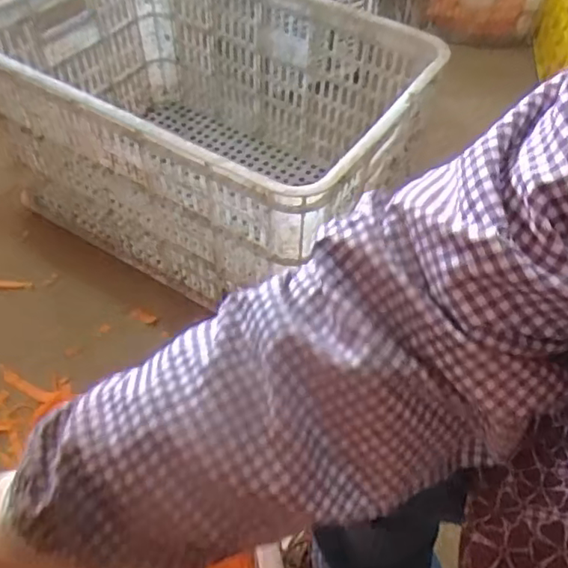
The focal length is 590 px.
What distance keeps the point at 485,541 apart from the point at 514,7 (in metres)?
1.26

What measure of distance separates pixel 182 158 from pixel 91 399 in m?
0.45

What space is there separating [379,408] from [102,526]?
13.2 centimetres

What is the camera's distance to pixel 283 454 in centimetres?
25.9

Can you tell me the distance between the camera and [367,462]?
10.79 inches

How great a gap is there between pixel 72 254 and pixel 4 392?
22.5cm

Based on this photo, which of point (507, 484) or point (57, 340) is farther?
point (57, 340)

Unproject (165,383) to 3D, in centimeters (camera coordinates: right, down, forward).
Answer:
(-5.4, 4.6, 27.6)

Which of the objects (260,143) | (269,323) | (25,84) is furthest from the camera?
(260,143)

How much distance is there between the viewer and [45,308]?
883 mm

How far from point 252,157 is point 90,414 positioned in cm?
86.4

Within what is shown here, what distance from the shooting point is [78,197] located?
3.008ft

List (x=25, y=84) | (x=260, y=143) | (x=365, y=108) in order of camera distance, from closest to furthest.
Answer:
(x=25, y=84), (x=365, y=108), (x=260, y=143)

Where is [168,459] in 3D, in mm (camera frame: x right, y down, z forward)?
(-49, 76, 260)

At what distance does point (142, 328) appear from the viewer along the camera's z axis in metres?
0.86

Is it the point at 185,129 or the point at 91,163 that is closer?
the point at 91,163

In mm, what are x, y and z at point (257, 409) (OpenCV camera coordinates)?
(-12, 57, 270)

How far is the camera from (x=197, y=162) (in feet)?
2.21

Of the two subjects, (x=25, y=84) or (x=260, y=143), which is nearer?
(x=25, y=84)

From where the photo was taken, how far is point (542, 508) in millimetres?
306

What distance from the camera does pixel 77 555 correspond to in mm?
260

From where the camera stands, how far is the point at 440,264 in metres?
0.24

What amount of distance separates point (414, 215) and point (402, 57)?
0.69 metres
